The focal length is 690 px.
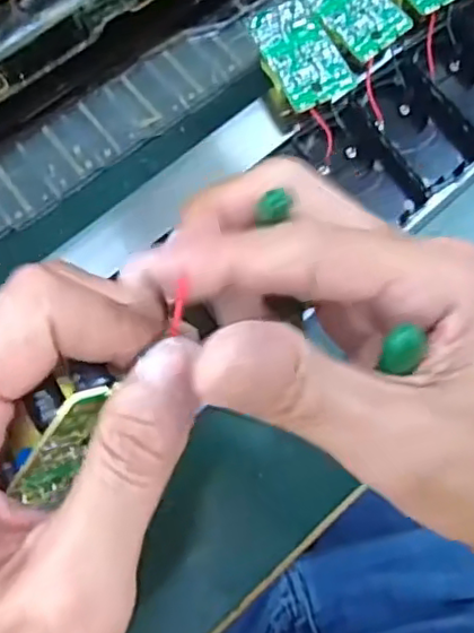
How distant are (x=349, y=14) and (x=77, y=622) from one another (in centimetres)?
32.5

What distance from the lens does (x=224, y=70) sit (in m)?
0.44

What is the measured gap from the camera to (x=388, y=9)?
0.36 meters

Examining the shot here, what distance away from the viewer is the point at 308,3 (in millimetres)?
365

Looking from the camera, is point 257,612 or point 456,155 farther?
point 257,612

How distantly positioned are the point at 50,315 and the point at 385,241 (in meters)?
0.09

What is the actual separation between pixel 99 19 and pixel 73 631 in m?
0.33

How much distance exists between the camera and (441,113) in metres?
0.37

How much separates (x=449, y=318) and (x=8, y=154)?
12.88 inches

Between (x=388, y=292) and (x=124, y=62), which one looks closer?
(x=388, y=292)

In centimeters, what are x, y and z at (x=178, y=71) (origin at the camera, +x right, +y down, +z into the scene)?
(-3.9, -16.3, 44.0)

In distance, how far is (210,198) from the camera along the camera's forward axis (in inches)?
8.16

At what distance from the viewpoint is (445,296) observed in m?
0.19

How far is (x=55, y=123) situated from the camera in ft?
1.41

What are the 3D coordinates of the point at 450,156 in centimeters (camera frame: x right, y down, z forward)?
(11.9, -9.0, 37.6)

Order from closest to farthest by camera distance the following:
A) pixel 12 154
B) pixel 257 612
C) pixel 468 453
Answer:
pixel 468 453, pixel 12 154, pixel 257 612

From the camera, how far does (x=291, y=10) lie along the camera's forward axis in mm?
362

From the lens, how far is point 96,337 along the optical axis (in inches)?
6.91

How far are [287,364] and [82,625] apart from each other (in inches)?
2.88

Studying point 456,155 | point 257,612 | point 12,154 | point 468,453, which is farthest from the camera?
point 257,612

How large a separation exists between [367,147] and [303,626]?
349mm

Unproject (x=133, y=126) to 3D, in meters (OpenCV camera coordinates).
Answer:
(-0.067, -0.123, 0.429)

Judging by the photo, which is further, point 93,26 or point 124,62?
point 124,62
